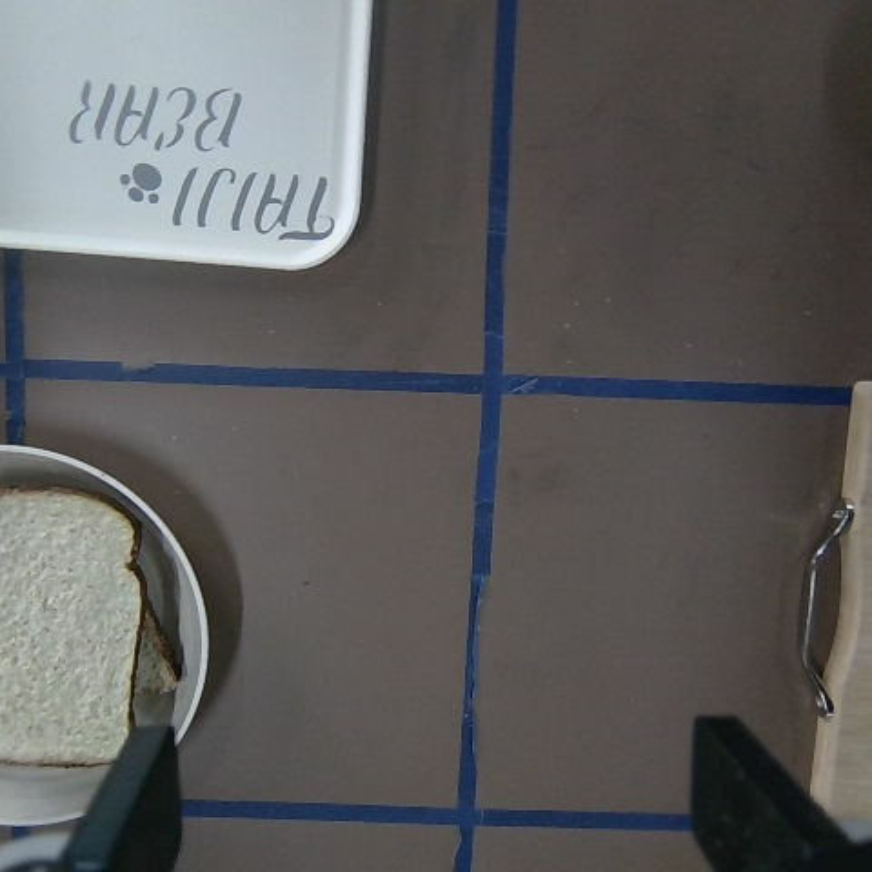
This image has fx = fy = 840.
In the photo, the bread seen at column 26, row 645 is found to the left of the gripper.
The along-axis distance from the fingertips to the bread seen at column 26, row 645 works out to 244 millimeters.
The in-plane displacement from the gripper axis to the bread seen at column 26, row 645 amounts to 179 millimeters to the left and 66 millimeters down.
